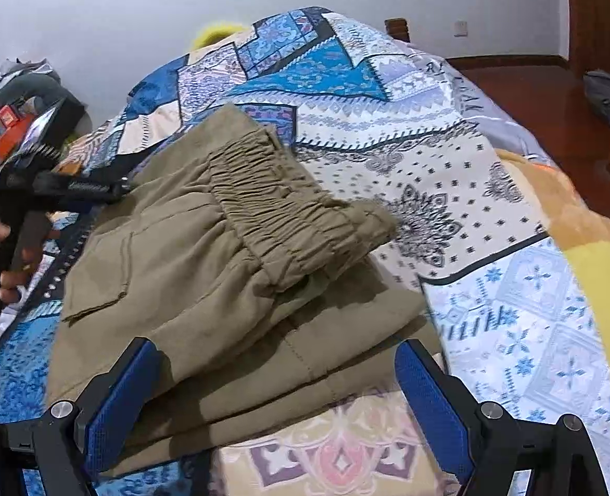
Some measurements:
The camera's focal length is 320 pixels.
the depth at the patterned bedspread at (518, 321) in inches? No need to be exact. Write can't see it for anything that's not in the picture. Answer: 7
